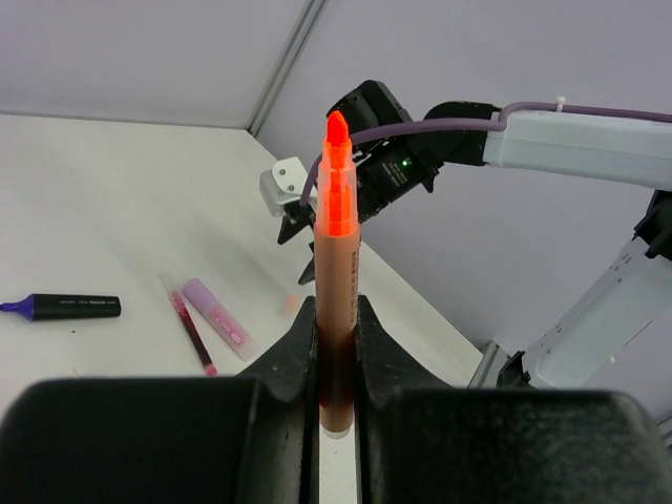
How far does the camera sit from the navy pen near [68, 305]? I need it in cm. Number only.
38.4
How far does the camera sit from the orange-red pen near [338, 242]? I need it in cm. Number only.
9.9
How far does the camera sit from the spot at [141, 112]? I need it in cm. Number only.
74.6
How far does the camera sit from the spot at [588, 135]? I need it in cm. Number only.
36.4
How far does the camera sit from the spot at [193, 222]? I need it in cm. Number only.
59.6
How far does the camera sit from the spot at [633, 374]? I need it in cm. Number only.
71.0
